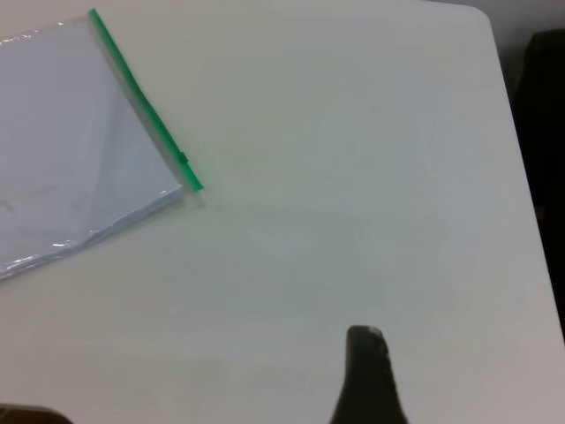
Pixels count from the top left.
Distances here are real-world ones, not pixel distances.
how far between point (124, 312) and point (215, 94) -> My estimate is 27.3 centimetres.
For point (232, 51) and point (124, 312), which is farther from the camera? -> I'd go with point (232, 51).
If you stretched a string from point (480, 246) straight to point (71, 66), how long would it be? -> Roughly 49.2 centimetres.
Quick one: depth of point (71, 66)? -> Close to 62.4 centimetres.
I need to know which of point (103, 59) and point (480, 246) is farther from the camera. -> Point (103, 59) lies farther out.
